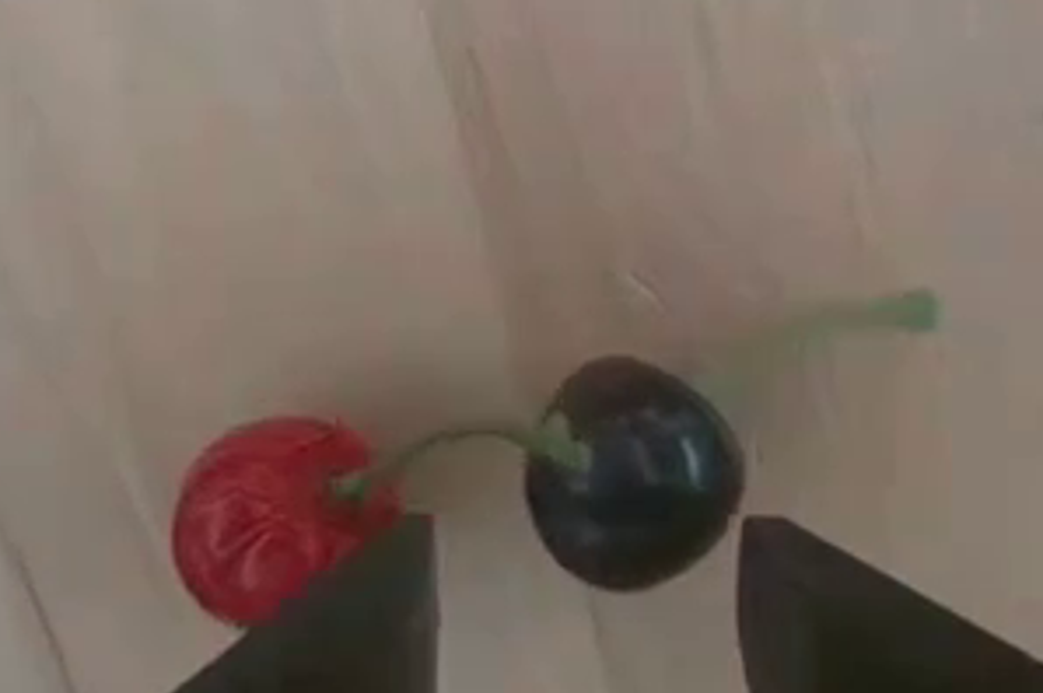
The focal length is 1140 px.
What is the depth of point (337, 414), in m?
0.142
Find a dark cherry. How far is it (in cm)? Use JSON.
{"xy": [635, 470], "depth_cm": 12.0}
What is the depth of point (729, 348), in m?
0.141
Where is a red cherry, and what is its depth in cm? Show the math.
Pixel: (264, 519)
Edge pixels: (181, 576), (364, 435)
Span in the image = √((364 - 181)² + (576 - 435)²) = 231 px
True span ≈ 2.7 cm
Depth = focal length · true span / span in the image = 1140 · 2.7 / 231 = 13.3 cm
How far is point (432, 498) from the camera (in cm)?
14.5
